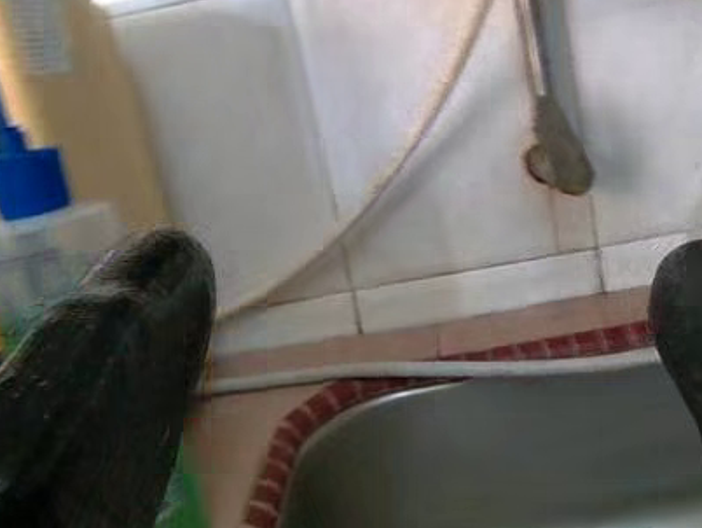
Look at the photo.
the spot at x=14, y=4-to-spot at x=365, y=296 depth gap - 8 in
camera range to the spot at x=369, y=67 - 20 in
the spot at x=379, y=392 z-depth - 19 in
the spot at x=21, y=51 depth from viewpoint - 14 in
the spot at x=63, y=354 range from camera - 3 in
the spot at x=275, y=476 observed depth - 16 in
